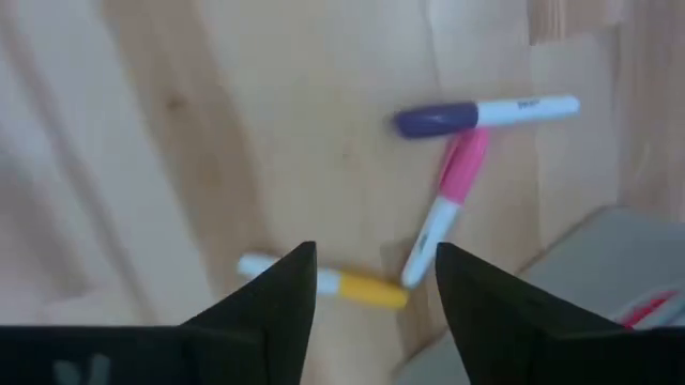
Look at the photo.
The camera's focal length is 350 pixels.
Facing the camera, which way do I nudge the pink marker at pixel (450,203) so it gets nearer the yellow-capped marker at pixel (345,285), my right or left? right
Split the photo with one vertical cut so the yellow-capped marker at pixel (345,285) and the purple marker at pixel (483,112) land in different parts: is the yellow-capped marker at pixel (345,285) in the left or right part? left
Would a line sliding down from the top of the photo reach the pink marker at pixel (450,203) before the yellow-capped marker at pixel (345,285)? yes
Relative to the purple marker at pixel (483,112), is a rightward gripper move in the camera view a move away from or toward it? toward
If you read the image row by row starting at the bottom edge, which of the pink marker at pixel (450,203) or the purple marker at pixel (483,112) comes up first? the pink marker
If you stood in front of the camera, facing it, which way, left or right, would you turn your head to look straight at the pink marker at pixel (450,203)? left
